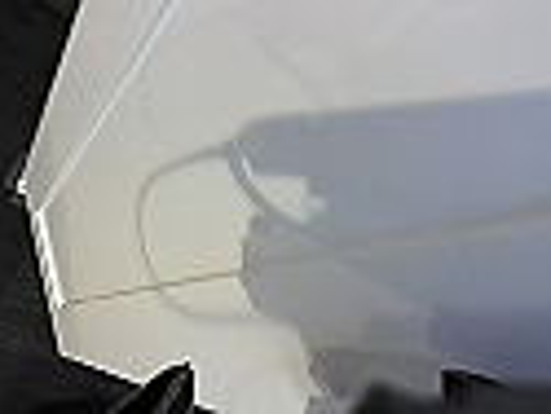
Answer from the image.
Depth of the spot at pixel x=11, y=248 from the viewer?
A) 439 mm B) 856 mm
B)
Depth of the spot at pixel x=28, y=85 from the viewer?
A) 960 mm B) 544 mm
A)
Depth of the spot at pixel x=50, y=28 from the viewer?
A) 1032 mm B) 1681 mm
A)
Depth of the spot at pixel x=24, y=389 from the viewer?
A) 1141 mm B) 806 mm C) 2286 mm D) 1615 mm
B)
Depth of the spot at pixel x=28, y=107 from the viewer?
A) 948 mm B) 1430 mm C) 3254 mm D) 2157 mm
A)
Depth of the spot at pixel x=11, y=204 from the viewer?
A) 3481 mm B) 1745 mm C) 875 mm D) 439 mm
C)
